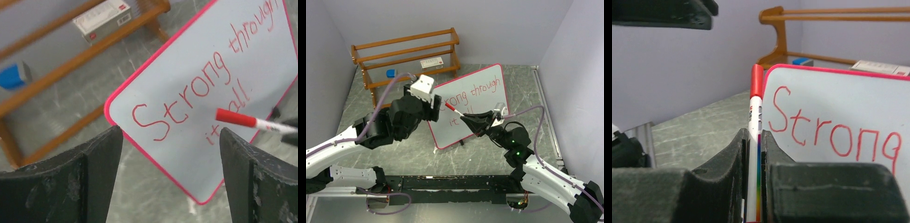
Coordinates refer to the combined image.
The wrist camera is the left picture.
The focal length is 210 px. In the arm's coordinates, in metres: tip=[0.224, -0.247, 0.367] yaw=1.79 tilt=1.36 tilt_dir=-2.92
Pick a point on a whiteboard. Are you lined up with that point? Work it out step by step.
Whiteboard: pixel (261, 70)
Where the gripper would land if it went straight down: (175, 179)
Error right in the image ≈ 0.178 m
Error up in the image ≈ 0.221 m
Image right, in the arm's axes = (cos(yaw), sin(yaw)) = (cos(1.79), sin(1.79)) = (-0.217, 0.976)
Image up, in the arm's axes = (-sin(yaw), cos(yaw)) = (-0.976, -0.217)
Move = error right · image right + error up · image up = 0.178 · (-0.217, 0.976) + 0.221 · (-0.976, -0.217) = (-0.254, 0.126) m
Goal = tip + move = (0.224, -0.247) + (-0.254, 0.126) = (-0.030, -0.121) m
Distance to move = √((-0.254)² + 0.126²) = 0.284 m
Lined up (within 0.02 m)? 0.284 ≥ 0.02, so no
